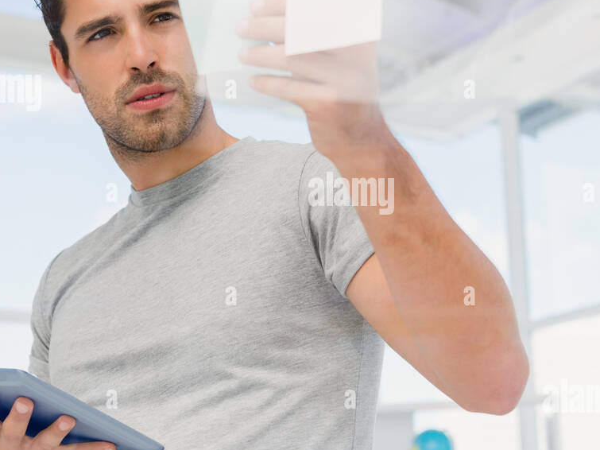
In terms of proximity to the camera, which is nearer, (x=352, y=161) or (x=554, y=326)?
(x=352, y=161)

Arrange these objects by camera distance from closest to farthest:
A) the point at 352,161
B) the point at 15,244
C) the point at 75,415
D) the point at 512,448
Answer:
the point at 352,161
the point at 75,415
the point at 512,448
the point at 15,244

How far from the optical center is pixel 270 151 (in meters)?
0.72

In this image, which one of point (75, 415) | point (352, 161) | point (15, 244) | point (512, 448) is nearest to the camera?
point (352, 161)

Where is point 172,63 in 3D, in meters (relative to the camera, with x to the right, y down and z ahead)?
(-0.11, -0.15, 0.71)

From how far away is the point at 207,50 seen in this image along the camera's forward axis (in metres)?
0.62

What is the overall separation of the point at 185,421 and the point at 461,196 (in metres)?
0.29

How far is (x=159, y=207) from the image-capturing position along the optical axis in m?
0.78

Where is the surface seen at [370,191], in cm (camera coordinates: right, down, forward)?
(5, -2, 51)

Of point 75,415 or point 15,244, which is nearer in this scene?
point 75,415

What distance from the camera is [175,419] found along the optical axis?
2.11ft

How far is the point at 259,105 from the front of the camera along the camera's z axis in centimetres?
68

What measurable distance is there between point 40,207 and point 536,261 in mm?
530

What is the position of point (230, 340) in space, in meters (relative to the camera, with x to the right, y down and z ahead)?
(-0.06, 0.09, 0.64)

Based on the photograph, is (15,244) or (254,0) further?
(15,244)

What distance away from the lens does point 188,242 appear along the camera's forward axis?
73cm

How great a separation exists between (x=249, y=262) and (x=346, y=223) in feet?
0.34

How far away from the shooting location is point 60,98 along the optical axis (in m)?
0.84

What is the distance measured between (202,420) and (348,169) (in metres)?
0.25

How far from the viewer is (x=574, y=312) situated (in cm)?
74

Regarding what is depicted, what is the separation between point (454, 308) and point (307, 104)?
18 cm

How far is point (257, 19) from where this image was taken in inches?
20.1

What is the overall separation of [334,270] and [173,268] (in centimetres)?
19
